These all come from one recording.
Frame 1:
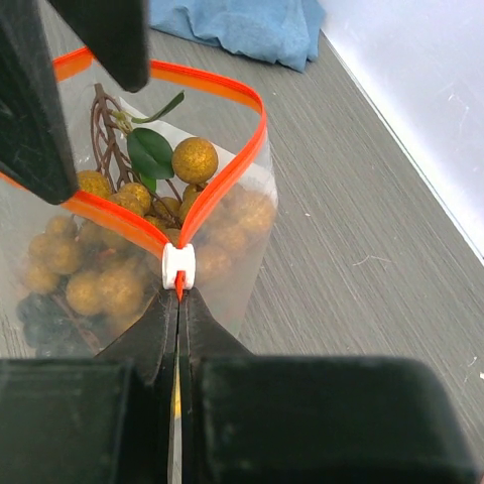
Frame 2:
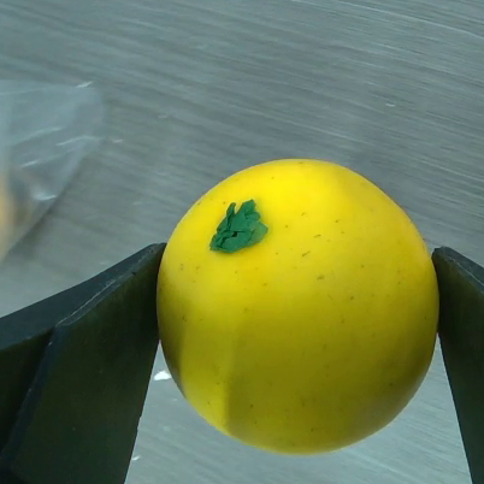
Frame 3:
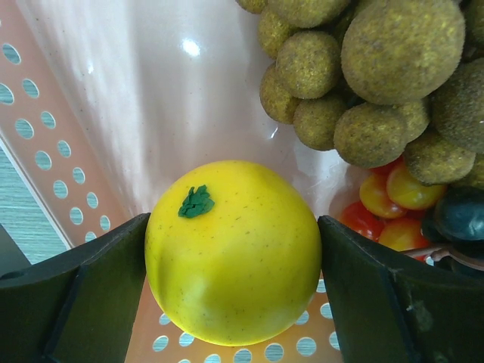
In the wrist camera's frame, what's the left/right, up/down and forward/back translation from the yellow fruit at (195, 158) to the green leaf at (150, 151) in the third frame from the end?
Left by 2.7 cm, then up by 0.8 cm, then forward by 1.6 cm
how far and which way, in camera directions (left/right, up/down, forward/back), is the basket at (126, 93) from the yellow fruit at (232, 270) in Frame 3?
Left by 5.5 cm, then up by 7.5 cm, then forward by 4.8 cm
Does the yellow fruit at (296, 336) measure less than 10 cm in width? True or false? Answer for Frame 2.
True
